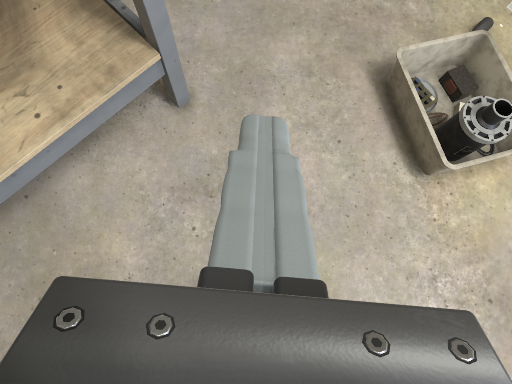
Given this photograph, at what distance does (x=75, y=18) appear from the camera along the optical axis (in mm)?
748

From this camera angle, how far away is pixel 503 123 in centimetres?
82.6

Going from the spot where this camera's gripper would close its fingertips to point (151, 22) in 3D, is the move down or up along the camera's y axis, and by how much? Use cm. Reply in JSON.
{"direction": "up", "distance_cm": 29.7}

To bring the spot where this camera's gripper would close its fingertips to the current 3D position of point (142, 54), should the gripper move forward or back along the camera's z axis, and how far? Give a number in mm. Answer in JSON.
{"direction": "forward", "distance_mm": 569}

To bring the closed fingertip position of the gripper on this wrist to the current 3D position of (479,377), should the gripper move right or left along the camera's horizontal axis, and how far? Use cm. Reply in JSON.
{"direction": "right", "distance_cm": 3.3}

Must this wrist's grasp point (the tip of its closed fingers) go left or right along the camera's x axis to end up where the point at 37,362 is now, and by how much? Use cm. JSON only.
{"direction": "left", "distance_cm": 3.6}

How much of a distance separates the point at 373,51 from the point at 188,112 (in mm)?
611

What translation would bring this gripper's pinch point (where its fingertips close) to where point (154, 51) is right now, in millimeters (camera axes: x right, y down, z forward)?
(-226, -278, 572)

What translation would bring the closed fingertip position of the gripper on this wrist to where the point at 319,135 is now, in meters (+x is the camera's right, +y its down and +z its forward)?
(0.181, -0.135, 0.812)

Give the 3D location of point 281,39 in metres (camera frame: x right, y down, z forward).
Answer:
(0.080, -0.478, 1.054)

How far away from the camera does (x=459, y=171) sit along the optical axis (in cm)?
97.3

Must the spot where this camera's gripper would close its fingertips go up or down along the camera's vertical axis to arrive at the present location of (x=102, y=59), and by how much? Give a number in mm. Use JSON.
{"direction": "up", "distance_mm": 256}

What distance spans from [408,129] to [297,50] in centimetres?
41.2

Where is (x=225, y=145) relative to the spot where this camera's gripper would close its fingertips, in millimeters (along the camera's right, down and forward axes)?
(-90, -102, 788)

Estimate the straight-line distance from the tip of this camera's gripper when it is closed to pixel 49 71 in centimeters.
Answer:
73.7

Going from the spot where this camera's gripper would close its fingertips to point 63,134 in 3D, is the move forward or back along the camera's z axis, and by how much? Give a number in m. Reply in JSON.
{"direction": "forward", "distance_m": 0.542}

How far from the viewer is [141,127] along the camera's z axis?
0.954 meters

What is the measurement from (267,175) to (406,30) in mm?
1202

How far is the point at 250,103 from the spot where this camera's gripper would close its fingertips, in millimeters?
858

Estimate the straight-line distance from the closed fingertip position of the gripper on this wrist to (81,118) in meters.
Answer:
0.661
